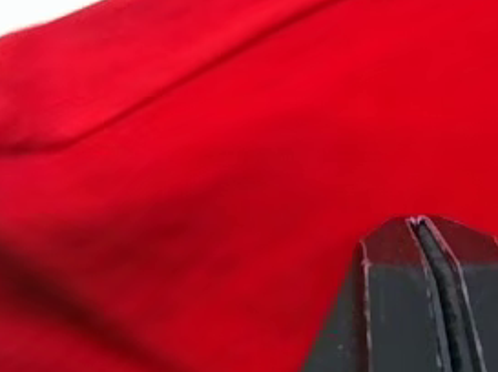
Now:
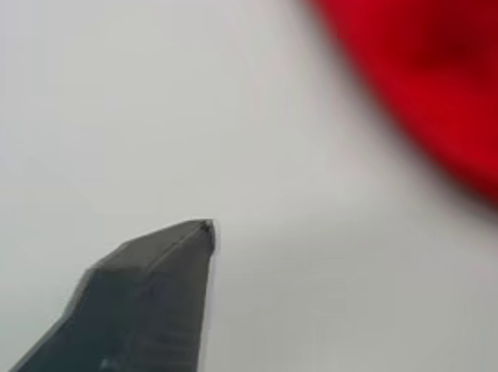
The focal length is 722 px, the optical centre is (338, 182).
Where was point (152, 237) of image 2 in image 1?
on the gripper
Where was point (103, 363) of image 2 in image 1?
on the gripper
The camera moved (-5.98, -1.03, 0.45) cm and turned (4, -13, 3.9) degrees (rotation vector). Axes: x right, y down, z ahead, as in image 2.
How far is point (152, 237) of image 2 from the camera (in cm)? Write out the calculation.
In image 1: it moves with the camera, so can't triangulate
Estimated depth ~ 9.3 cm
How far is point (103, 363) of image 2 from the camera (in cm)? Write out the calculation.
In image 1: it moves with the camera, so can't triangulate
Estimated depth ~ 6.2 cm
